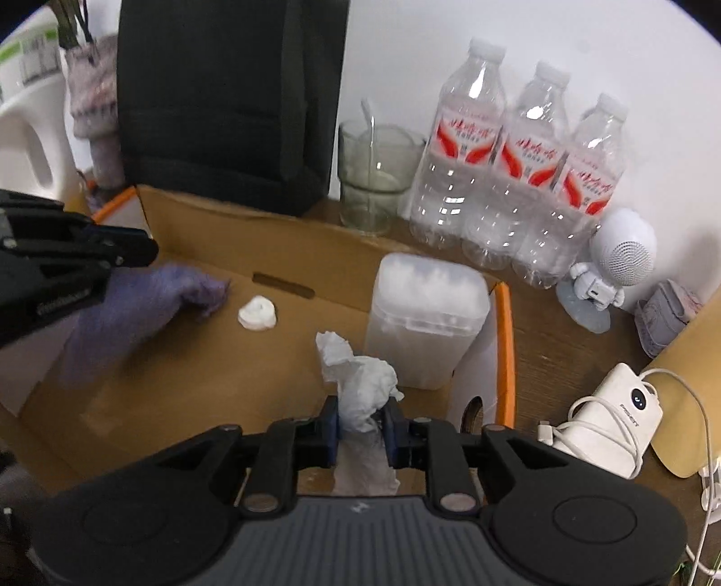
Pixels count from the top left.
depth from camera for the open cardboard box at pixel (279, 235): 23.9 cm
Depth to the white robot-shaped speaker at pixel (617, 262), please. 25.5 cm
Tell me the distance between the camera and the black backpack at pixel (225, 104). 23.1 cm
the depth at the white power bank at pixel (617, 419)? 19.1 cm
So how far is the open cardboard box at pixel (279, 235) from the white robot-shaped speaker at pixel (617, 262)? 31.3 cm
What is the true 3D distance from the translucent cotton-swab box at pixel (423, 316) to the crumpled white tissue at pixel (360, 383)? 7.4 cm
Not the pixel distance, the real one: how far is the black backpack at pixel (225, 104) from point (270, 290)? 17.6 cm
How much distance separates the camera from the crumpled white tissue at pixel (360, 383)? 12.4 cm
